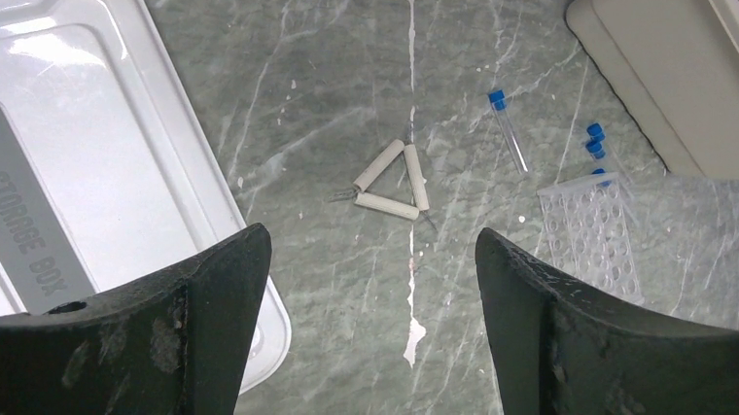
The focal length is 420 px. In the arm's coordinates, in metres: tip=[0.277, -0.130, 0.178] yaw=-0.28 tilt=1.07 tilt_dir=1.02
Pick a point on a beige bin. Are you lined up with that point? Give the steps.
Beige bin: at (669, 35)
Going straight down, the gripper lands at: (278, 232)
Error right in the image ≈ 0.309 m
Error up in the image ≈ 0.173 m
Image right, in the arm's axes = (cos(yaw), sin(yaw)) = (cos(-0.28), sin(-0.28)) = (0.961, -0.276)
Image up, in the arm's axes = (-sin(yaw), cos(yaw)) = (0.276, 0.961)
Move = error right × image right + error up × image up = 0.309 × (0.961, -0.276) + 0.173 × (0.276, 0.961) = (0.345, 0.081) m
Target = tip + move = (0.277, -0.130) + (0.345, 0.081) = (0.622, -0.049) m
Distance to move = √(0.345² + 0.081²) = 0.354 m
Lined up (within 0.02 m)? 0.354 ≥ 0.02, so no
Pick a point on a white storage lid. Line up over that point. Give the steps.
White storage lid: at (76, 70)
Going straight down, the gripper lands at: (278, 232)
Error right in the image ≈ -0.126 m
Error up in the image ≈ 0.095 m
Image right, in the arm's axes = (cos(yaw), sin(yaw)) = (cos(-0.28), sin(-0.28)) = (0.961, -0.276)
Image up, in the arm's axes = (-sin(yaw), cos(yaw)) = (0.276, 0.961)
Move = error right × image right + error up × image up = -0.126 × (0.961, -0.276) + 0.095 × (0.276, 0.961) = (-0.095, 0.126) m
Target = tip + move = (0.277, -0.130) + (-0.095, 0.126) = (0.182, -0.004) m
Distance to move = √((-0.095)² + 0.126²) = 0.158 m
Lined up to begin with (within 0.02 m)? 0.158 ≥ 0.02, so no
